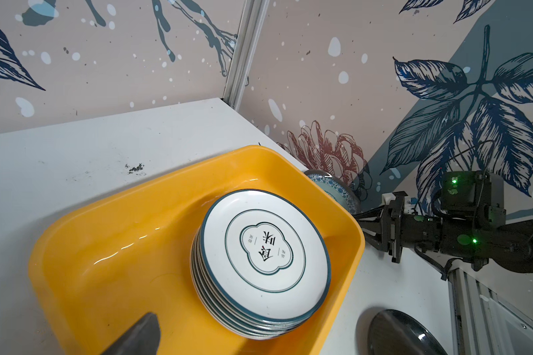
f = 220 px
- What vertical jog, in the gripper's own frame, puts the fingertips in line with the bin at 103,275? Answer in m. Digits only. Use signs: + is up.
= -0.097
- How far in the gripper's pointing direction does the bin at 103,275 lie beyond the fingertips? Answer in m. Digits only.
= 0.119
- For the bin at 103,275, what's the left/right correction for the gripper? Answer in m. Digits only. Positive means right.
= -0.177
